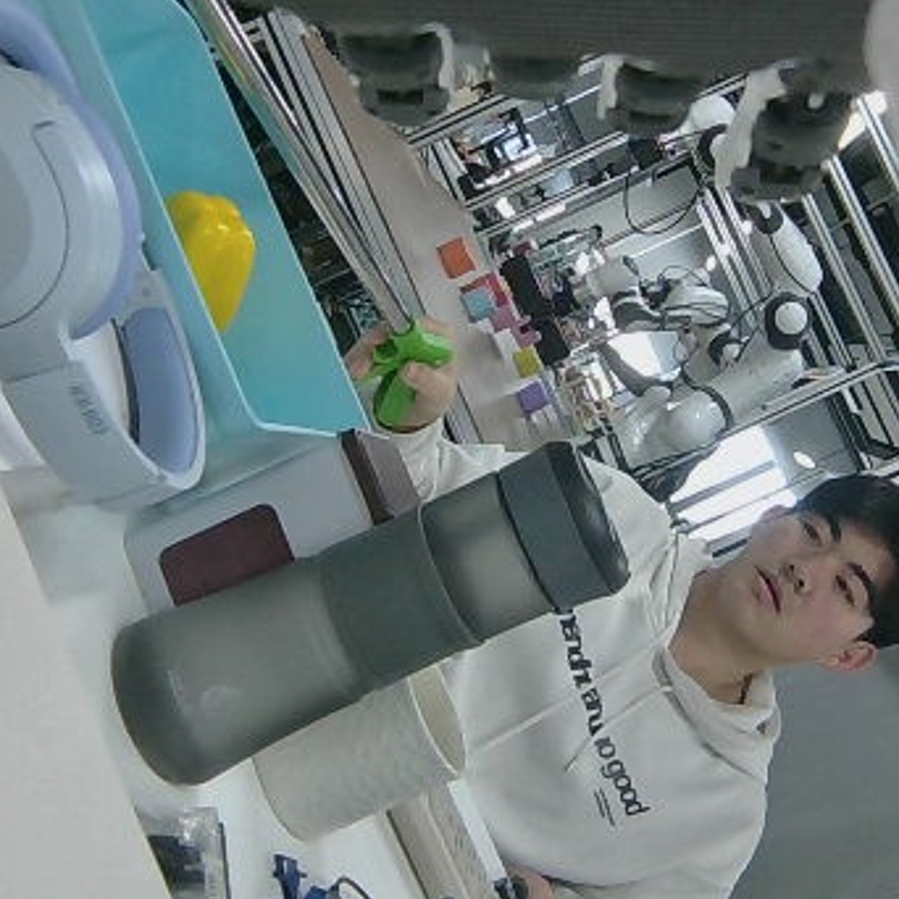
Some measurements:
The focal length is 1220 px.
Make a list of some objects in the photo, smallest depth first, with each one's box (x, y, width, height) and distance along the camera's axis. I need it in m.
- gray bottle: [110, 442, 518, 341], 0.537 m
- white paper cup: [252, 668, 213, 173], 0.637 m
- yellow toy: [166, 189, 89, 142], 0.688 m

